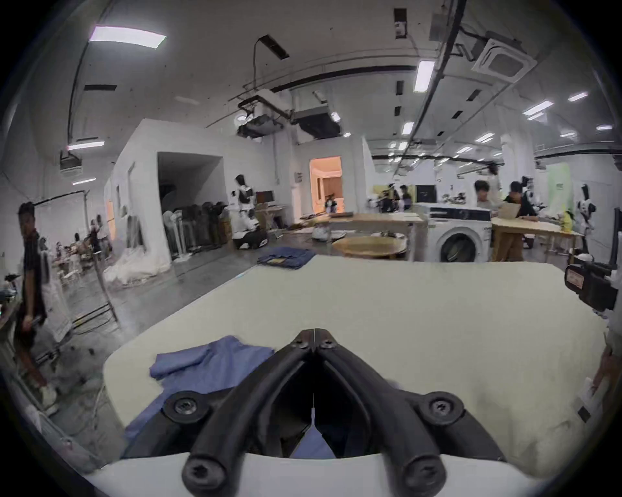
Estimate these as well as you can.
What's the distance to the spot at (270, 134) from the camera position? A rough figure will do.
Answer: 5.5 m.
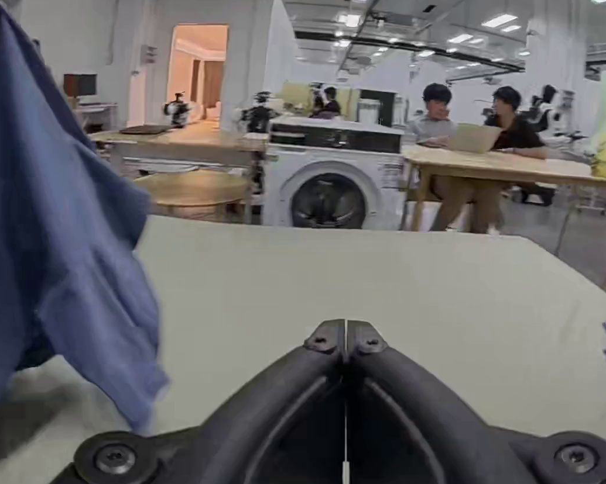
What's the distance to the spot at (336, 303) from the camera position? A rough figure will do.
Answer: 0.6 m.
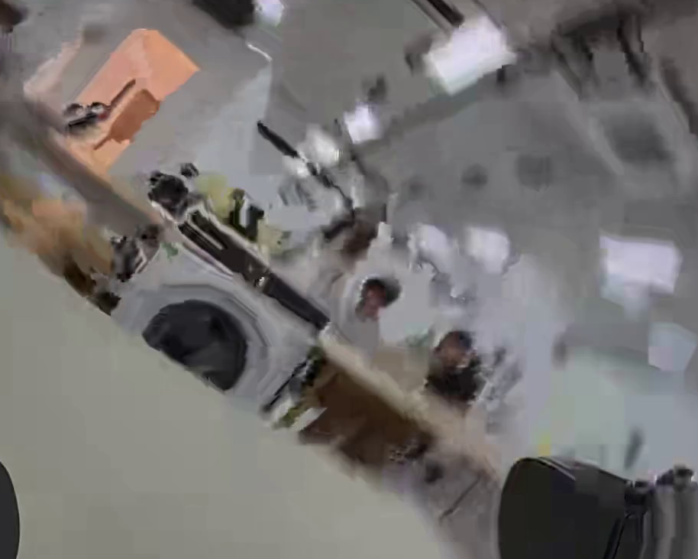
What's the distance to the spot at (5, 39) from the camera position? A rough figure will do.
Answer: 3.6 m.
